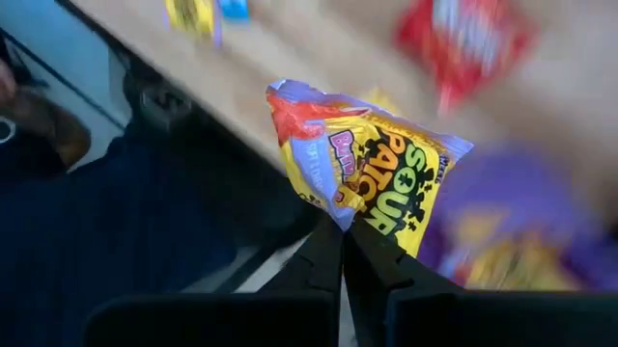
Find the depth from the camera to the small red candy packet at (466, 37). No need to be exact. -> Depth: 22 cm.
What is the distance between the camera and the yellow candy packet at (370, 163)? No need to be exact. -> Estimated at 10 cm.
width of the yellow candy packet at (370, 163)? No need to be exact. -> I'd put it at 6 cm.
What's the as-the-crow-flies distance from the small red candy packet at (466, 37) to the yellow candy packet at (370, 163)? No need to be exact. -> Somewhere around 17 cm.
